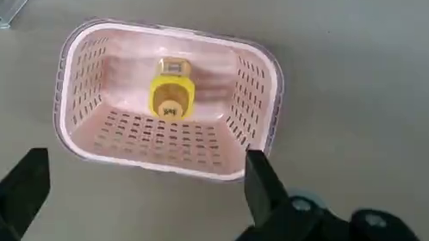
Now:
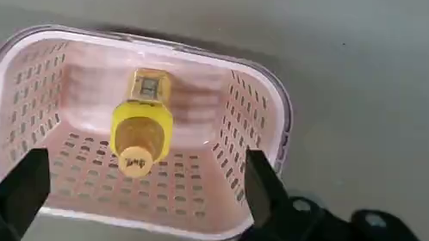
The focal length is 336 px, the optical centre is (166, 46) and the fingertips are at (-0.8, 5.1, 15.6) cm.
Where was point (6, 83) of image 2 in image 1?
[72, 62]
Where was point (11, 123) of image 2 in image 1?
[73, 94]
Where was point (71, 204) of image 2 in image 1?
[119, 154]
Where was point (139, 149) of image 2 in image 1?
[172, 102]
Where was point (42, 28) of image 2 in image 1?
[97, 22]
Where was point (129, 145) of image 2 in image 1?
[165, 100]
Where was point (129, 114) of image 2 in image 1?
[163, 81]
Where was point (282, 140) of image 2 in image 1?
[276, 100]
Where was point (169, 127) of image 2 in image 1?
[192, 91]
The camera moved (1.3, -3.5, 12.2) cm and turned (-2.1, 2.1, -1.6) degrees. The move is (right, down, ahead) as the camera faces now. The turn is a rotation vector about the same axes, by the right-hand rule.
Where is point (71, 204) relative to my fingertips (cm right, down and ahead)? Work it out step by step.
In image 1: (119, 154)
Lens distortion: small
Corrected for the turn = (119, 154) rotated by (2.1, -2.1, 1.6) degrees = (104, 140)
Parallax in y = 140 - 204 = -64 px
Pixels from centre = 140 - 46 = 94 px
Depth = (focal length * move down - pixels from centre * move ahead) / parallax = (336 * (-3.5) - 94 * 12.2) / (-64) = (-1176 - 1146.8) / (-64) = -2322.8 / (-64) = 36.3 cm
Right of the camera: about -10.4 cm
Down from the camera: about 17.4 cm
From the fingertips = (right, down, depth) - fingertips = (-10.4, 17.4, 36.3) - (-0.8, 5.1, 15.6) = (-9.6, 12.3, 20.7) cm
Would closing now pinch that exact spot? no
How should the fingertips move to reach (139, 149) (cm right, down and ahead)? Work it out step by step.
In image 1: (172, 102)
Lens distortion: small
Corrected for the turn = (172, 102) rotated by (2.1, -2.1, 1.6) degrees = (158, 89)
Parallax in y = 89 - 149 = -60 px
Pixels from centre = 89 - 46 = 43 px
Depth = (focal length * move down - pixels from centre * move ahead) / parallax = (336 * (-3.5) - 43 * 12.2) / (-60) = (-1176 - 524.6) / (-60) = -1700.6 / (-60) = 28.3 cm
Right of the camera = (x - centre x) * depth / focal length = (139 - 166) * 28.3 / 336 = -2.3 cm
Down from the camera = (y - centre y) * depth / focal length = (149 - 46) * 28.3 / 336 = 8.7 cm
From the fingertips = (right, down, depth) - fingertips = (-2.3, 8.7, 28.3) - (-0.8, 5.1, 15.6) = (-1.5, 3.6, 12.7) cm
Would closing now pinch that exact spot? no
